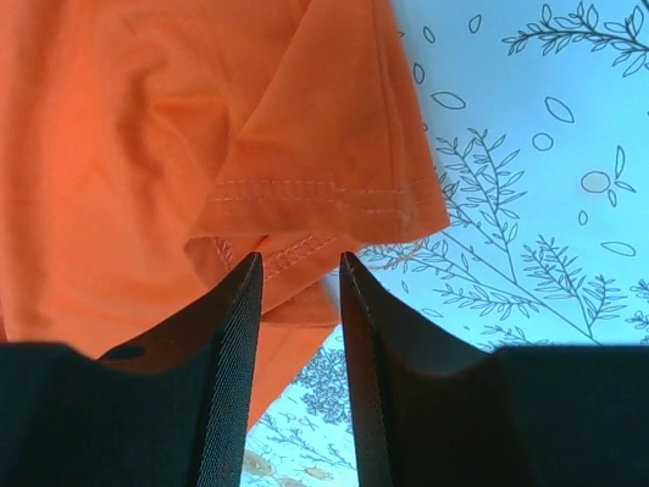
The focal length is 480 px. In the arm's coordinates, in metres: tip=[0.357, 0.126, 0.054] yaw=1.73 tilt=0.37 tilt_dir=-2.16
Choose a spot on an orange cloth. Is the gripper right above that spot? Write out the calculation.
Orange cloth: pixel (164, 89)
Where the gripper would land: (309, 239)
Offset right in the image ~ -0.063 m
Offset up in the image ~ 0.033 m
Image right, in the arm's axes = (cos(yaw), sin(yaw)) = (cos(1.73), sin(1.73)) = (-0.159, 0.987)
Image up, in the arm's axes = (-sin(yaw), cos(yaw)) = (-0.987, -0.159)
Move = offset right * image right + offset up * image up = -0.063 * (-0.159, 0.987) + 0.033 * (-0.987, -0.159) = (-0.023, -0.067) m
Target = tip + move = (0.357, 0.126) + (-0.023, -0.067) = (0.334, 0.059) m
Distance to move = sqrt((-0.023)**2 + (-0.067)**2) = 0.071 m
Lined up (within 0.02 m)? 0.071 >= 0.02, so no
